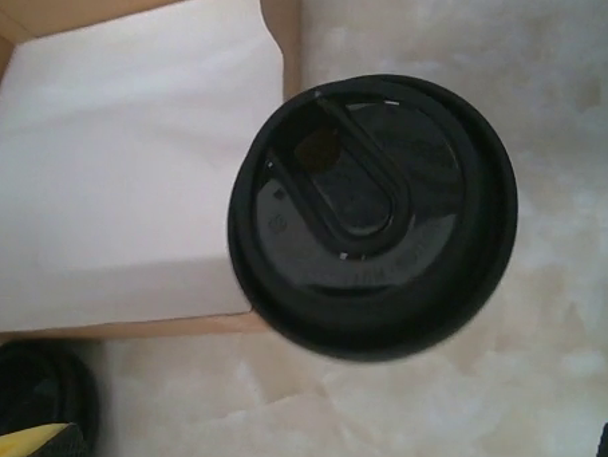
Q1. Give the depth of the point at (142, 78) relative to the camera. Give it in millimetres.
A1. Roughly 329 millimetres from the viewpoint.

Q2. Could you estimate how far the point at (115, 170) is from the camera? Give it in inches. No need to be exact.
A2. Around 12 inches.

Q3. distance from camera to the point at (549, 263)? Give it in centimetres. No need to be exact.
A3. The point at (549, 263) sits about 24 centimetres away.

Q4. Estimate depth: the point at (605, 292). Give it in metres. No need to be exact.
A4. 0.23 metres, roughly.

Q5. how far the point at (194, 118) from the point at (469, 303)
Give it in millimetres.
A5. I get 216 millimetres.

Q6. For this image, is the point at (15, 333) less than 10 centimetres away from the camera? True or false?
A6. false

